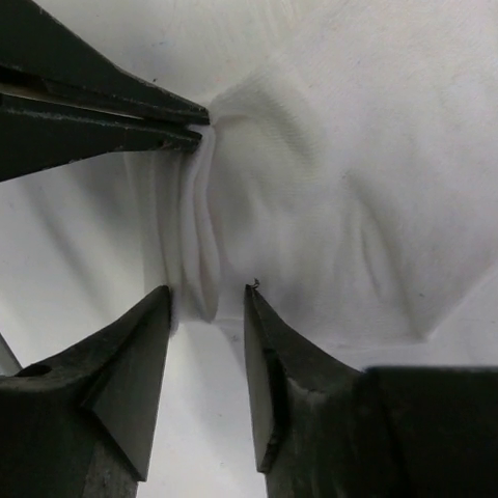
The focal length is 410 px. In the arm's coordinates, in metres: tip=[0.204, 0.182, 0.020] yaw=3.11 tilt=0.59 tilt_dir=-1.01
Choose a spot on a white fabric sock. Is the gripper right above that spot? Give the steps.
White fabric sock: at (364, 176)
Where the gripper would land: (213, 287)
Gap right in the picture ≈ 0.049 m
Gap up in the picture ≈ 0.046 m
Picture right, in the arm's axes = (cos(yaw), sin(yaw)) = (cos(3.11), sin(3.11)) = (-1.000, 0.032)
Picture up, in the arm's axes = (-sin(yaw), cos(yaw)) = (-0.032, -1.000)
Move = gap right × picture right + gap up × picture up = 0.049 × (-1.000, 0.032) + 0.046 × (-0.032, -1.000) = (-0.050, -0.044) m
Target = tip + move = (0.204, 0.182) + (-0.050, -0.044) = (0.154, 0.138) m
Distance to move = √((-0.050)² + (-0.044)²) = 0.067 m
Lined up (within 0.02 m)? 0.067 ≥ 0.02, so no
